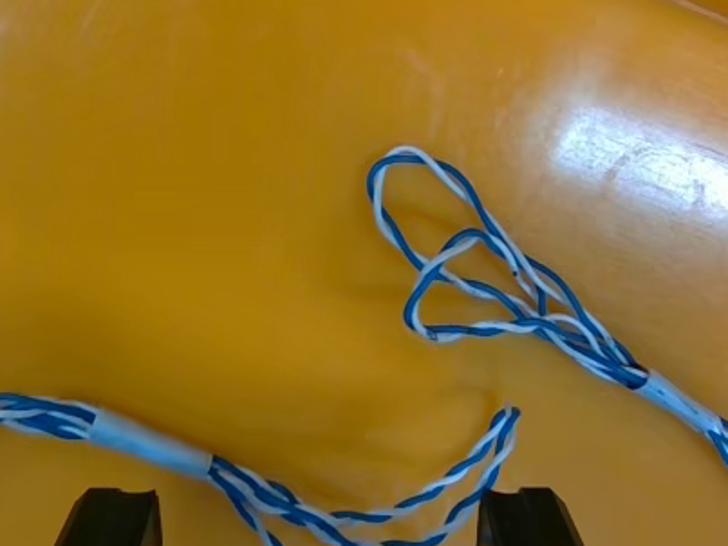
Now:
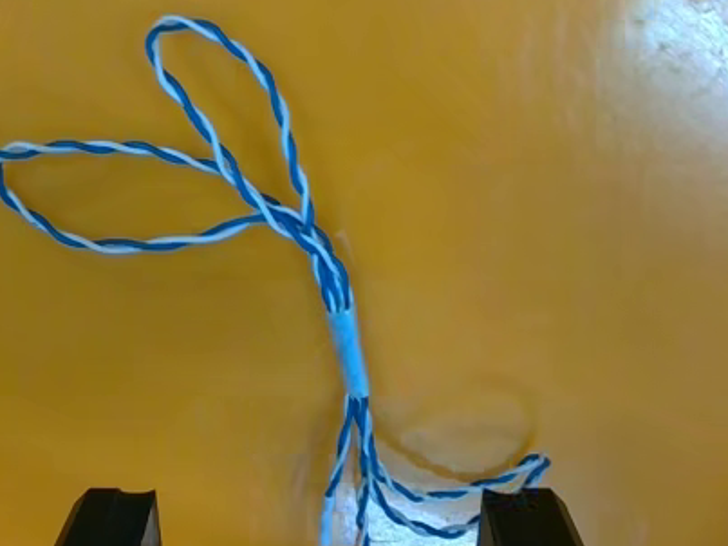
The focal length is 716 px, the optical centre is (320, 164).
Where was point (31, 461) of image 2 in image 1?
out of view
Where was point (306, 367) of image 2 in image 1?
out of view
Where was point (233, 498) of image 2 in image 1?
out of view
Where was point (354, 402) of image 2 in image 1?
out of view
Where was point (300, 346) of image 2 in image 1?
out of view
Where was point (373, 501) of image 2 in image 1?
out of view
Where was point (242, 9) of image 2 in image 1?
hidden
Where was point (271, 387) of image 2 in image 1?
out of view
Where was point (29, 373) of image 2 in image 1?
out of view
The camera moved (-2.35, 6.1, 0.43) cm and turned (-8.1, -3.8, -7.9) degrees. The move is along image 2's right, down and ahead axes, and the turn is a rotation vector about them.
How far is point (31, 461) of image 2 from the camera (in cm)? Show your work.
Same point in image 1: out of view, so can't triangulate
Depth ~ 15.3 cm
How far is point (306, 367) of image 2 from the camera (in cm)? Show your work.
Same point in image 1: out of view, so can't triangulate
Depth ~ 14.8 cm
